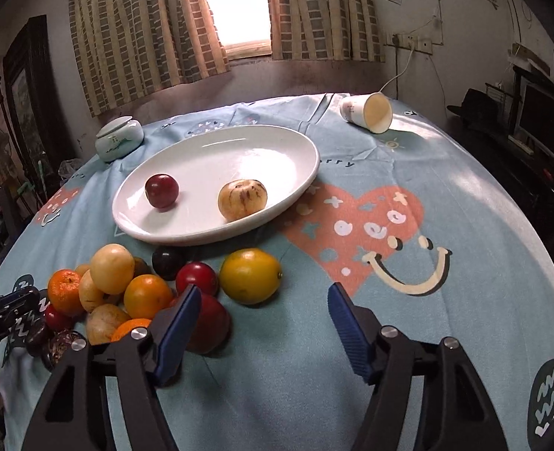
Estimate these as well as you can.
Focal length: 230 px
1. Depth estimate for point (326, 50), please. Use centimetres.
67.2 centimetres
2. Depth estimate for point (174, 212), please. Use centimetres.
23.8 centimetres
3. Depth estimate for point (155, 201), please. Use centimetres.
23.0 centimetres
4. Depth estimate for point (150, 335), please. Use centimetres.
6.7 centimetres
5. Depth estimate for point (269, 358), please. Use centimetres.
12.5 centimetres
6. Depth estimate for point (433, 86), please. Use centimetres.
78.4 centimetres
